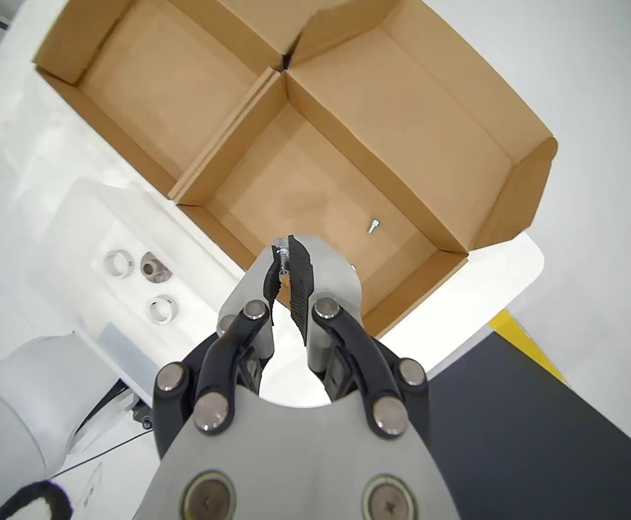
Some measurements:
<question>Now determine: the small silver bolt at column 372, row 226 or the threaded bolt at column 282, row 257, which is farther from the camera? Answer in a sentence.</question>
<answer>I think the small silver bolt.</answer>
<question>The grey metal hub at column 153, row 267 or pixel column 485, row 363: which one is farther away from the camera? Answer in a sentence.</question>
<answer>The more distant is pixel column 485, row 363.</answer>
<question>Compared with pixel column 197, row 41, is pixel column 94, row 257 farther from the camera? (yes/no)</question>
<answer>Yes</answer>
<question>Which has the larger depth value, pixel column 426, row 329 or pixel column 326, row 328? Tell me briefly.</question>
<answer>Farther: pixel column 426, row 329</answer>
<question>What distance separates pixel column 162, row 362 from the camera? Roughly is fine. Tell me briefly.</question>
<answer>431 millimeters, roughly.</answer>
<question>How far does the camera sit from pixel column 163, row 97? Roughly is fine. Answer in a sentence.</question>
<answer>That's 354 millimeters.</answer>
